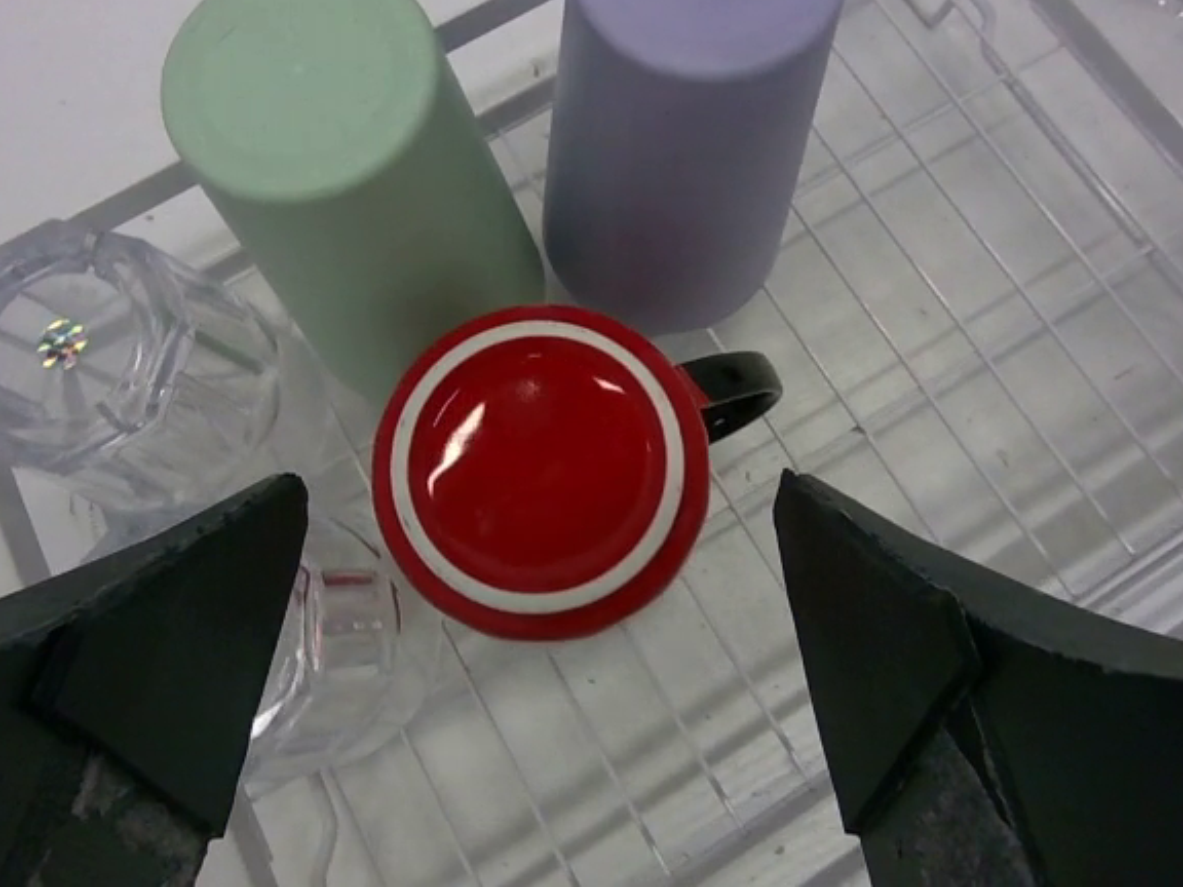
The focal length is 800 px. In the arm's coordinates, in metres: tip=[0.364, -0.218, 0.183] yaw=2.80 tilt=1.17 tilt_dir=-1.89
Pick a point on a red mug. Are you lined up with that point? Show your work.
Red mug: at (545, 456)
Spot straight below the gripper: (547, 559)
Gap right in the image ≈ -0.001 m
Gap up in the image ≈ 0.024 m
Image right, in the arm's axes = (cos(yaw), sin(yaw)) = (cos(2.80), sin(2.80)) = (-0.942, 0.335)
Image up, in the arm's axes = (-sin(yaw), cos(yaw)) = (-0.335, -0.942)
Move = gap right · image right + gap up · image up = -0.001 · (-0.942, 0.335) + 0.024 · (-0.335, -0.942) = (-0.007, -0.023) m
New position = tip + move = (0.364, -0.218) + (-0.007, -0.023) = (0.357, -0.241) m
Length of the move = √((-0.007)² + (-0.023)²) = 0.024 m
Lined up (within 0.02 m)? 0.024 ≥ 0.02, so no
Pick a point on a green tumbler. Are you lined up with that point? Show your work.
Green tumbler: at (315, 107)
Spot straight below the gripper: (547, 559)
Gap right in the image ≈ -0.045 m
Gap up in the image ≈ 0.086 m
Image right, in the arm's axes = (cos(yaw), sin(yaw)) = (cos(2.80), sin(2.80)) = (-0.942, 0.335)
Image up, in the arm's axes = (-sin(yaw), cos(yaw)) = (-0.335, -0.942)
Move = gap right · image right + gap up · image up = -0.045 · (-0.942, 0.335) + 0.086 · (-0.335, -0.942) = (0.014, -0.096) m
New position = tip + move = (0.364, -0.218) + (0.014, -0.096) = (0.378, -0.314) m
Length of the move = √(0.014² + (-0.096)²) = 0.097 m
Lined up (within 0.02 m)? 0.097 ≥ 0.02, so no
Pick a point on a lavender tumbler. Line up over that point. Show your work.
Lavender tumbler: at (703, 5)
Spot straight below the gripper: (547, 559)
Gap right in the image ≈ 0.035 m
Gap up in the image ≈ 0.108 m
Image right, in the arm's axes = (cos(yaw), sin(yaw)) = (cos(2.80), sin(2.80)) = (-0.942, 0.335)
Image up, in the arm's axes = (-sin(yaw), cos(yaw)) = (-0.335, -0.942)
Move = gap right · image right + gap up · image up = 0.035 · (-0.942, 0.335) + 0.108 · (-0.335, -0.942) = (-0.069, -0.090) m
New position = tip + move = (0.364, -0.218) + (-0.069, -0.090) = (0.295, -0.308) m
Length of the move = √((-0.069)² + (-0.090)²) = 0.113 m
Lined up already (within 0.02 m)? 0.113 ≥ 0.02, so no
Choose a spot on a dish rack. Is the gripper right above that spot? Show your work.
Dish rack: at (986, 317)
Spot straight below the gripper: (547, 559)
Gap right in the image ≈ 0.172 m
Gap up in the image ≈ 0.113 m
Image right, in the arm's axes = (cos(yaw), sin(yaw)) = (cos(2.80), sin(2.80)) = (-0.942, 0.335)
Image up, in the arm's axes = (-sin(yaw), cos(yaw)) = (-0.335, -0.942)
Move = gap right · image right + gap up · image up = 0.172 · (-0.942, 0.335) + 0.113 · (-0.335, -0.942) = (-0.200, -0.049) m
New position = tip + move = (0.364, -0.218) + (-0.200, -0.049) = (0.164, -0.267) m
Length of the move = √((-0.200)² + (-0.049)²) = 0.206 m
Lined up (within 0.02 m)? 0.206 ≥ 0.02, so no
